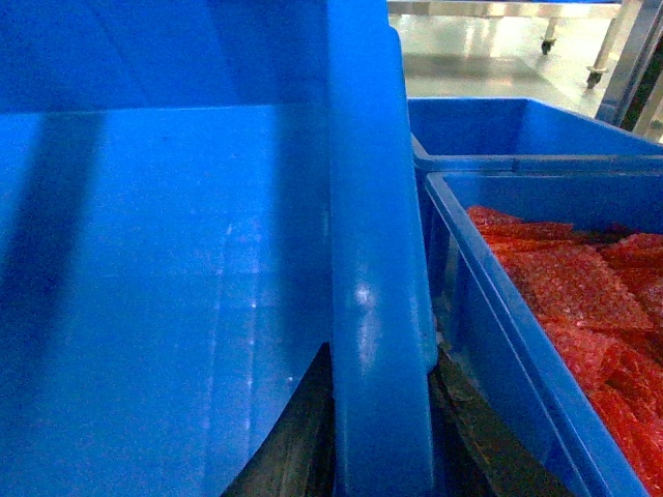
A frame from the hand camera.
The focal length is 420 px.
the blue crate at pixel (497, 300) camera range - 284 millimetres
camera depth of the spot at (249, 71) - 263 millimetres
the spot at (65, 480) distance from lens - 200 millimetres
the spot at (589, 395) distance from viewpoint - 293 millimetres
the spot at (52, 356) depth from viewpoint - 227 millimetres
straight-line distance the blue crate at pixel (497, 300) to the spot at (145, 326) - 224 millimetres
real distance the spot at (495, 301) to the spot at (594, 256) - 226 millimetres
the spot at (145, 326) distance from lens - 232 millimetres
